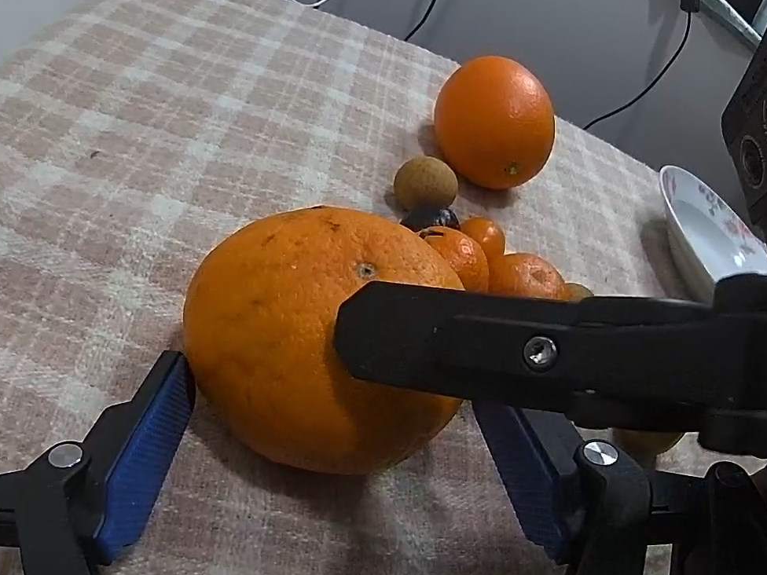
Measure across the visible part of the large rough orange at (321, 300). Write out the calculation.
Real span ≈ 6.4 cm
Opposite edges: (320, 473), (322, 205)
Span in the image = √((322 − 320)² + (473 − 205)²) = 268 px
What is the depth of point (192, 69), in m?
0.231
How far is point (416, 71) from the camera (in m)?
0.315
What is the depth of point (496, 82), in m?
0.222
